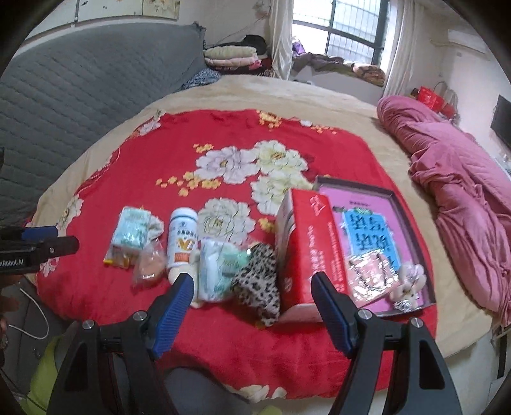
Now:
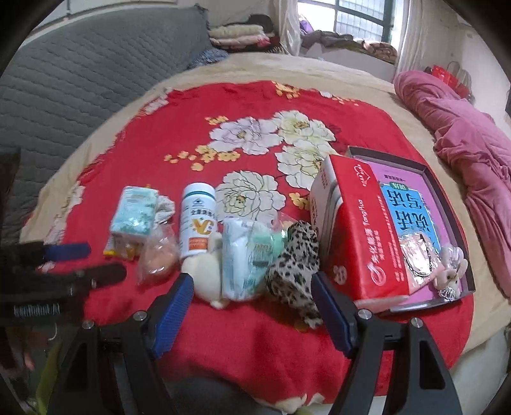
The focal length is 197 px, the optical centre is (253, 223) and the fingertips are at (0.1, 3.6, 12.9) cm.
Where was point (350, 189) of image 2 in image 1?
[303, 218]
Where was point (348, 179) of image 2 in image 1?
[303, 209]
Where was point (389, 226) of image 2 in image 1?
[334, 248]
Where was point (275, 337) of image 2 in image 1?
[238, 332]
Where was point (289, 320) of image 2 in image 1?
[251, 320]
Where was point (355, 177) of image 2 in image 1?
[309, 208]
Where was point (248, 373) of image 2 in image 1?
[217, 361]
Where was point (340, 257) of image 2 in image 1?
[290, 271]
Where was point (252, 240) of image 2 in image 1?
[222, 256]
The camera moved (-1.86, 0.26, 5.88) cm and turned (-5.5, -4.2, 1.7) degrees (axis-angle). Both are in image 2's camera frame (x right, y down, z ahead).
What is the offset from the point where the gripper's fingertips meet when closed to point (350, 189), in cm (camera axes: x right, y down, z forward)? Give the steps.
Same point in image 1: (303, 218)
Lens distortion: too large to triangulate
Depth ~ 18.6 cm
Right of the camera ~ 10.2 cm
Down from the camera ~ -3.5 cm
From the fingertips = (right, down, depth) - fingertips = (10.2, -3.5, 18.6) - (0.1, 3.6, 12.9) = (10.1, -7.1, 5.7) cm
Between the fingers? no
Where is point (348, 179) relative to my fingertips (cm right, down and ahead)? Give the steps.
Same point in image 1: (303, 209)
Lens distortion: too large to triangulate
Depth ~ 19.5 cm
Right of the camera ~ 10.5 cm
Down from the camera ~ -4.9 cm
From the fingertips = (right, down, depth) - fingertips = (10.5, -4.9, 19.5) - (0.1, 3.6, 12.9) = (10.4, -8.5, 6.6) cm
Between the fingers? no
